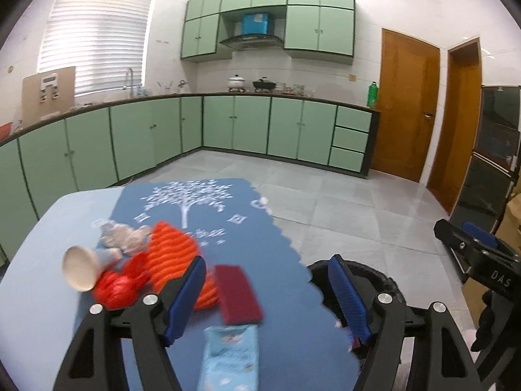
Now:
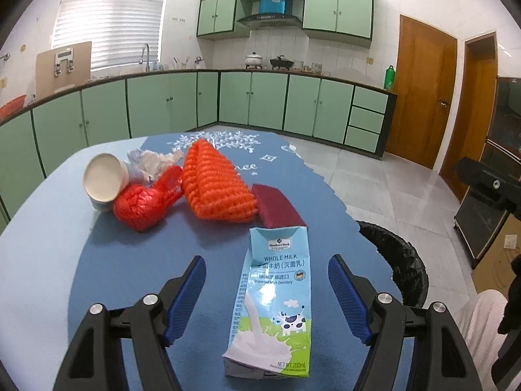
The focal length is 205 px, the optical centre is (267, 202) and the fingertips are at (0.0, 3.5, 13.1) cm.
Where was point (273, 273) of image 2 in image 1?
[227, 363]
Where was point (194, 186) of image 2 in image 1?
[157, 277]
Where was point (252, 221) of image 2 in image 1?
[212, 308]
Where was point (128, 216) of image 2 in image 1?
[106, 304]
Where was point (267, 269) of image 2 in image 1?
[222, 359]
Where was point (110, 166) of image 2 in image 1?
[84, 261]
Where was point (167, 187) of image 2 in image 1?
[136, 272]
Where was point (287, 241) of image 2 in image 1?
[239, 337]
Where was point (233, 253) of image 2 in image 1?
[196, 338]
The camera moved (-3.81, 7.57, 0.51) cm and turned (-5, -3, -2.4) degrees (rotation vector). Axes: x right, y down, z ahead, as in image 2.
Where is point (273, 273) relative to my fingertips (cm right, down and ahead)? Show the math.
Match in image 1: (227, 363)
Lens distortion: too large to triangulate
Depth ≈ 14.6 cm
Right of the camera ≈ 0.5 cm
Down from the camera ≈ 5.3 cm
From the fingertips = (right, down, depth) - fingertips = (0.5, 5.3, 14.6) - (0.0, 3.5, 13.1) = (0.5, 1.8, 1.5) cm
Would closing now pinch that exact spot? no
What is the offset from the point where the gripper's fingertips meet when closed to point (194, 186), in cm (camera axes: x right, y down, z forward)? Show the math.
Match in image 1: (157, 277)
Lens distortion: too large to triangulate
Depth ≈ 19.6 cm
Right of the camera ≈ -7.2 cm
Down from the camera ≈ -1.6 cm
From the fingertips = (right, down, depth) - fingertips = (-7.2, -1.6, 19.6) - (0.0, 3.5, 13.1) = (-7.2, -5.1, 6.5) cm
Would closing now pinch that exact spot? no
